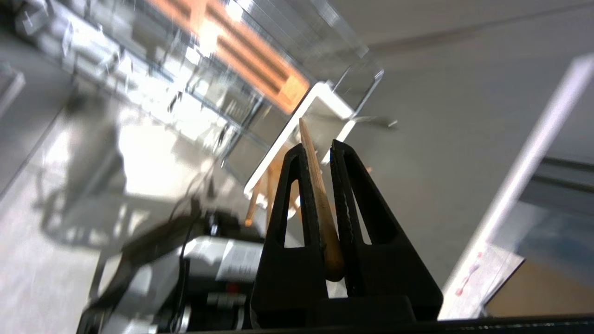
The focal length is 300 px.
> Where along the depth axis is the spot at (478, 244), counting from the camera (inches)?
9.5
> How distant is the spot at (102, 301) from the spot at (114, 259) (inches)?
9.4
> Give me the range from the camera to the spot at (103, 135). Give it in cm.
80.4
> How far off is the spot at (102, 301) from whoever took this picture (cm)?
66.9
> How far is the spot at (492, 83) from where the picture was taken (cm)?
29.9
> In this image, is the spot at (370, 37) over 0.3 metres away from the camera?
Yep.
